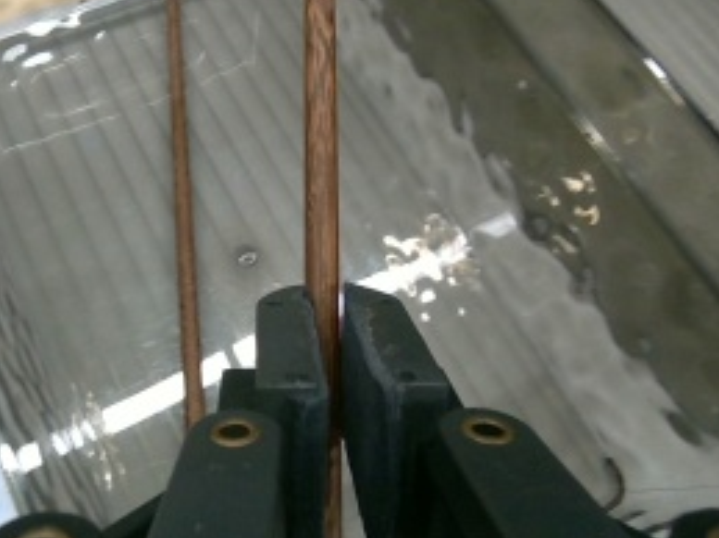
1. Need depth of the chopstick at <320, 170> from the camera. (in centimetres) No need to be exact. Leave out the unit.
9
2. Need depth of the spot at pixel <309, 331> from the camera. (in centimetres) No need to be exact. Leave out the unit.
9
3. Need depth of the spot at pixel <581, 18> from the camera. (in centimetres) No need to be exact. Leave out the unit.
18
